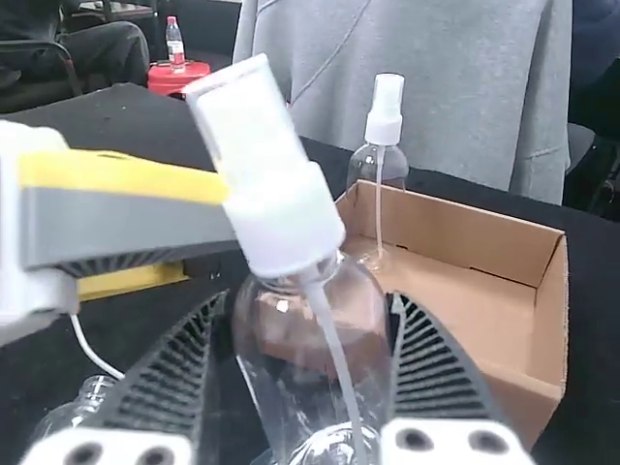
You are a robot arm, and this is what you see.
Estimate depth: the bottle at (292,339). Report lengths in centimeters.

11.1 cm

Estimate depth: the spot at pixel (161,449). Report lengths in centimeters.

7.9 cm

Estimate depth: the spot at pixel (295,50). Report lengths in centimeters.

72.0 cm

